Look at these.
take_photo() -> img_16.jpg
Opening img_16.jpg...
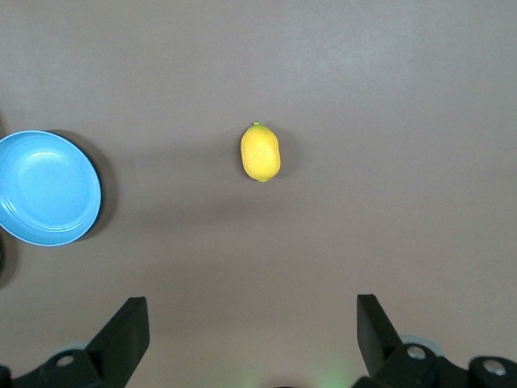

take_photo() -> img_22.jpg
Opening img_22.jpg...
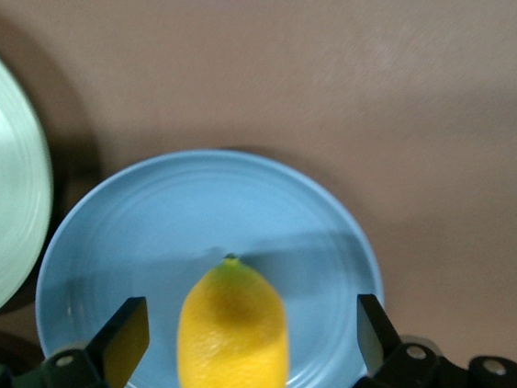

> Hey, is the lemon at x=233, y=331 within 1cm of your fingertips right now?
nope
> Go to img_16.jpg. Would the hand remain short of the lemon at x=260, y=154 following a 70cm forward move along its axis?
nope
